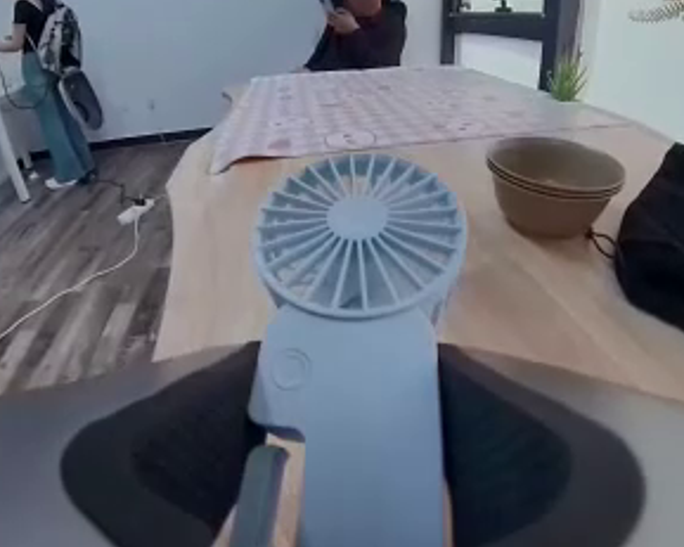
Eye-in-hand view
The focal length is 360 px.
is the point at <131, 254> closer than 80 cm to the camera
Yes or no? no
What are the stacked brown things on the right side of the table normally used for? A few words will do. Holding or serving food
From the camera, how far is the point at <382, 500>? I'd estimate 8.4 cm.
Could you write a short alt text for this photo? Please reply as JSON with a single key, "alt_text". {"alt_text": "A light blue handheld fan in front of a wooden table with stacked brown bowls and a checkered cloth, with two people in the background."}
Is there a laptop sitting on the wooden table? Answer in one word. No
